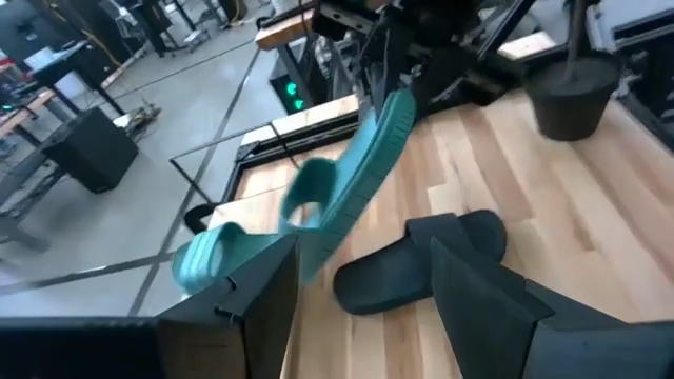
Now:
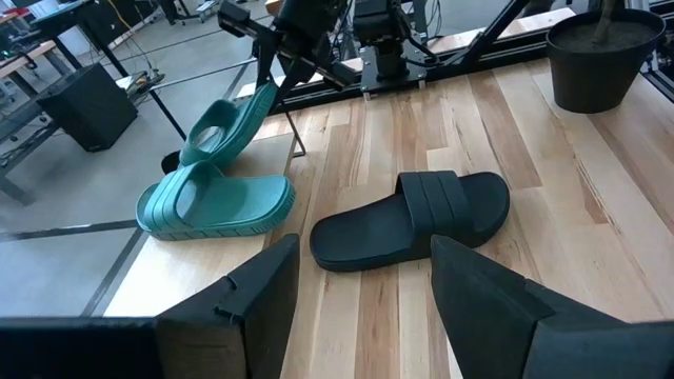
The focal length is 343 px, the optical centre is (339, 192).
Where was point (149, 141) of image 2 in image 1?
[152, 177]
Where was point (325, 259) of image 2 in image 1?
[349, 304]
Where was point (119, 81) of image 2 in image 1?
[117, 120]
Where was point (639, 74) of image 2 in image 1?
[609, 101]
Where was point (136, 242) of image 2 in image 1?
[152, 281]
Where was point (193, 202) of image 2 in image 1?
[222, 259]
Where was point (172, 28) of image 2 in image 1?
[161, 61]
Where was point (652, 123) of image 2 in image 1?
[626, 149]
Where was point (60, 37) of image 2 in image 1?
[57, 84]
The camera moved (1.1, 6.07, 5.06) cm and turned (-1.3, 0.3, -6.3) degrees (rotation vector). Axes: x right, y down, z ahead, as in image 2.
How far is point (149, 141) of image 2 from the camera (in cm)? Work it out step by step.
Match in image 1: (152, 177)
Lens distortion: small
Corrected for the turn = (152, 177) rotated by (1.3, -0.3, 6.3) degrees = (153, 149)
Shift in y = 149 - 141 = 8 px, too small to triangulate
Depth ≈ 307.4 cm
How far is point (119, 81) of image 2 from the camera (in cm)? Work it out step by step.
Match in image 1: (117, 120)
Lens distortion: small
Corrected for the turn = (117, 120) rotated by (1.3, -0.3, 6.3) degrees = (123, 87)
Shift in y = 87 - 81 = 6 px, too small to triangulate
Depth ≈ 408.4 cm
